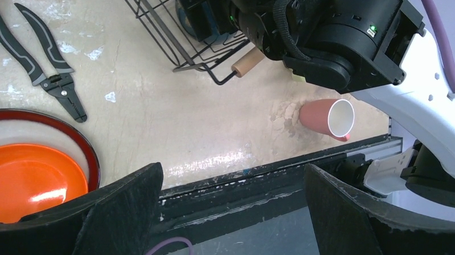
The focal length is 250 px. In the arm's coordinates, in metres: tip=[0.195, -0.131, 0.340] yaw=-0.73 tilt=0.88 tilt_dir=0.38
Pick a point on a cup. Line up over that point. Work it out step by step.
Cup: at (326, 114)
Where the gripper would land: (152, 126)
Gap right in the image ≈ 0.329 m
Gap up in the image ≈ 0.024 m
Image right, in the arm's axes = (cos(yaw), sin(yaw)) = (cos(-0.73), sin(-0.73)) = (0.745, -0.667)
Image up, in the arm's axes = (-sin(yaw), cos(yaw)) = (0.667, 0.745)
Move = gap right * image right + gap up * image up = 0.329 * (0.745, -0.667) + 0.024 * (0.667, 0.745) = (0.261, -0.202) m
Target = tip + move = (0.195, -0.131) + (0.261, -0.202) = (0.456, -0.333) m
Distance to move = sqrt(0.261^2 + (-0.202)^2) = 0.330 m
Lined up before the move (within 0.02 m)? 0.330 >= 0.02, so no
